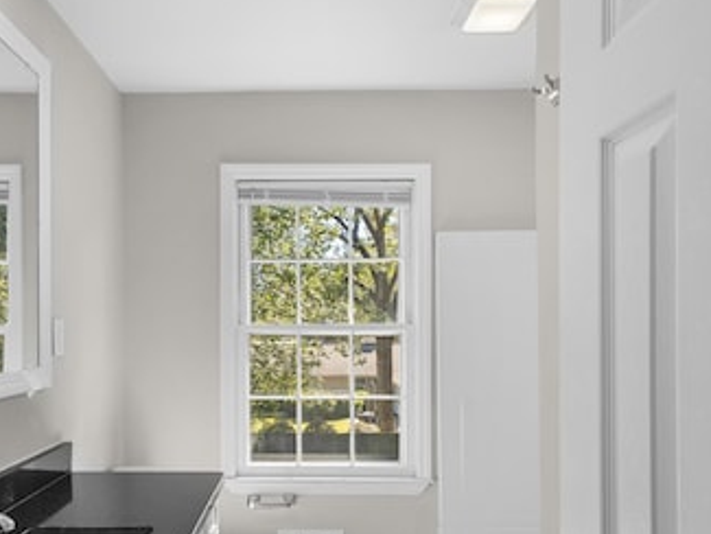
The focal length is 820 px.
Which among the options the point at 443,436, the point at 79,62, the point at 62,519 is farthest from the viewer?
the point at 443,436

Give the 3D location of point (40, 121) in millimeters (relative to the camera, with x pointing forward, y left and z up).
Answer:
(2549, 988, 453)

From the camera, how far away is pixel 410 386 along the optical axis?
3.79m

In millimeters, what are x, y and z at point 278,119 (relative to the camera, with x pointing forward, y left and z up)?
(3834, 359, 672)

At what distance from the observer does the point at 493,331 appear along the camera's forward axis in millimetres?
3664

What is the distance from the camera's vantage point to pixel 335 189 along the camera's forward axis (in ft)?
12.6

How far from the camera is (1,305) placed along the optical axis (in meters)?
2.17

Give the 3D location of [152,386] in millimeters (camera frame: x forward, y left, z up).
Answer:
(3676, 938, -549)

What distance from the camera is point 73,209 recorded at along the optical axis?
291 centimetres

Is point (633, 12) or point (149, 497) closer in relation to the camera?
point (633, 12)

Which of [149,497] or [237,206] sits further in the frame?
[237,206]

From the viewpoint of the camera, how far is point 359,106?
152 inches

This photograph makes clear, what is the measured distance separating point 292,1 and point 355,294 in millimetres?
1454

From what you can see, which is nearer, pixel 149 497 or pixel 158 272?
pixel 149 497

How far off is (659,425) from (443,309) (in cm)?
288

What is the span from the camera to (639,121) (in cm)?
88

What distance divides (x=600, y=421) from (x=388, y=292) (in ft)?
9.68

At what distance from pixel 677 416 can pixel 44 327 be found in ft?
7.08

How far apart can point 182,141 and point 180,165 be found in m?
0.11

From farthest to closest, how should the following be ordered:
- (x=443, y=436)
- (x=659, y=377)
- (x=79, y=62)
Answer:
1. (x=443, y=436)
2. (x=79, y=62)
3. (x=659, y=377)

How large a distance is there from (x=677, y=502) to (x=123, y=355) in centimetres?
320

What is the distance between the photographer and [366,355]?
385cm

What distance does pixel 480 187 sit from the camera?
385 cm
